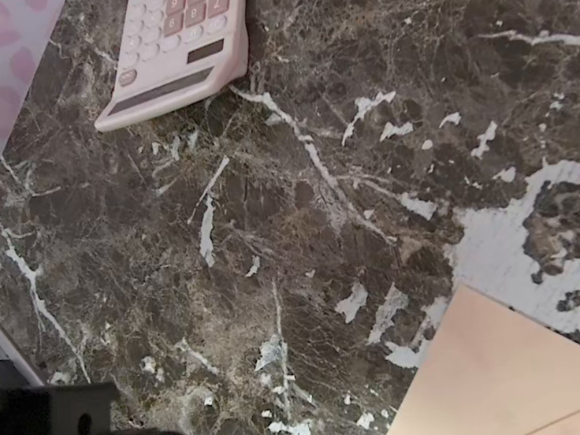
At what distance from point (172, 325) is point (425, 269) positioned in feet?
0.645

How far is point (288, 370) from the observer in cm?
33.5

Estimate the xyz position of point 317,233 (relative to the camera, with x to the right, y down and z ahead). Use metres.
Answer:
(0.019, 0.012, 0.347)

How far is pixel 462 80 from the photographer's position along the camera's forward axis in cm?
31.8

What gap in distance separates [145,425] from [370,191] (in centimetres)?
23.4

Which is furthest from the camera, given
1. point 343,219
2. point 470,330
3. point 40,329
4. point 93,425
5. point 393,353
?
point 40,329

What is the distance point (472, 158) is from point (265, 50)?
0.178 meters

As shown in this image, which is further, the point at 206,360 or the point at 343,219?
the point at 206,360

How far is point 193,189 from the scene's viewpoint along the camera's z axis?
1.360 ft

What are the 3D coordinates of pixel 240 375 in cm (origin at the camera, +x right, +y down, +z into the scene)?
(-3.3, 10.2, 35.4)

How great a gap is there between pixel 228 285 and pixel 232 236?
33 millimetres

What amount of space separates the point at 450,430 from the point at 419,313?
2.50 inches

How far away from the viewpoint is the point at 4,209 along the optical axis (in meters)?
0.544

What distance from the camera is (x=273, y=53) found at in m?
0.402

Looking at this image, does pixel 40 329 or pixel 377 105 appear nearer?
pixel 377 105

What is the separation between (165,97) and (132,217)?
0.107 meters

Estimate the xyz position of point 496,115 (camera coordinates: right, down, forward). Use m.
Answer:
(0.117, -0.052, 0.302)

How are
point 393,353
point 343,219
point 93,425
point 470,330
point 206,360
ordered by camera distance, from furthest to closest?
point 206,360 > point 343,219 > point 393,353 > point 470,330 > point 93,425

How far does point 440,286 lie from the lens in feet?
0.969

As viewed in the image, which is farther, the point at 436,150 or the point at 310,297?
the point at 310,297

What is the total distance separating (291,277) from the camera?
35.0 centimetres

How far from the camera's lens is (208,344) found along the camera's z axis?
375 millimetres

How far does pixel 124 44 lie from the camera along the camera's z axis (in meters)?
0.458
